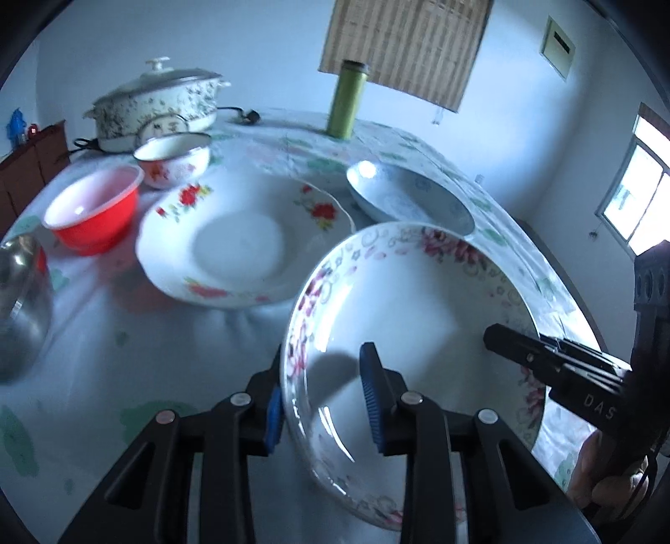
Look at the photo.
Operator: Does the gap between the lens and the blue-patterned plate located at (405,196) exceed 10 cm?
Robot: yes
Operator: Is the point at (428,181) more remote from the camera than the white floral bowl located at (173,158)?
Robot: yes
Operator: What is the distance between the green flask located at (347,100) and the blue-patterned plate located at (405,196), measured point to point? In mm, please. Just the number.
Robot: 286
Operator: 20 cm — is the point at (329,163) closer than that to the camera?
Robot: no
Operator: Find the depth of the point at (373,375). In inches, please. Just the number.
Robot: 3.8
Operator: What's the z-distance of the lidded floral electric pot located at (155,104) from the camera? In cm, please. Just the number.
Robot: 26.6
